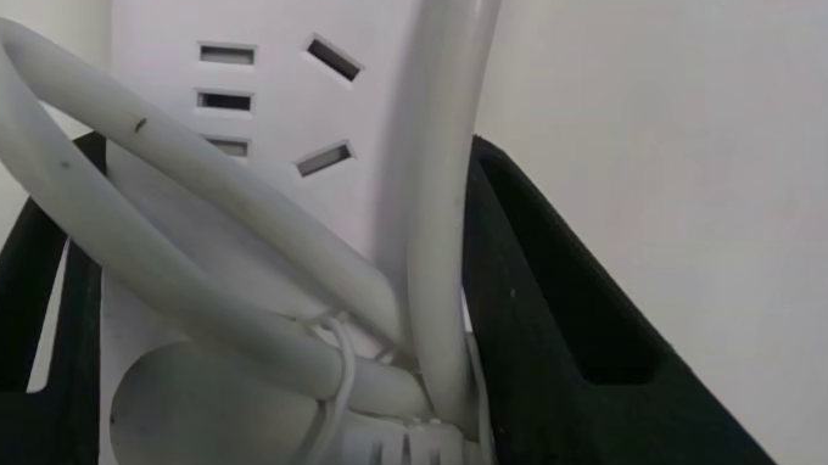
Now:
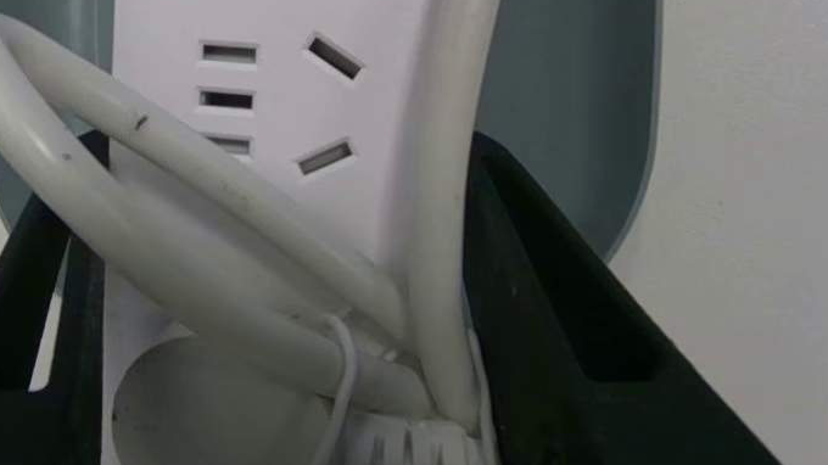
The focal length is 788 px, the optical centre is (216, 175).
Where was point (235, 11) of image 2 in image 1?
moved
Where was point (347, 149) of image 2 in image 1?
moved
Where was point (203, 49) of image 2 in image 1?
moved
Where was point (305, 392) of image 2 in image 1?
moved
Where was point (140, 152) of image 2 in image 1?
moved
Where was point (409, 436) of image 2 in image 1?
moved
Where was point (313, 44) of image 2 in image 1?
moved
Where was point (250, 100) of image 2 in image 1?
moved
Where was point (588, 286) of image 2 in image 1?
on the gripper
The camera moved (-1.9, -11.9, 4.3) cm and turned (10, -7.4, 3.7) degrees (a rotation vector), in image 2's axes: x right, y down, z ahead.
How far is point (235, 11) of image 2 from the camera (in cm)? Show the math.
In image 1: it moved, so can't triangulate
Depth by eye ≈ 11.6 cm
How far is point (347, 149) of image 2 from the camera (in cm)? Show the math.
In image 1: it moved, so can't triangulate
Depth by eye ≈ 11.7 cm
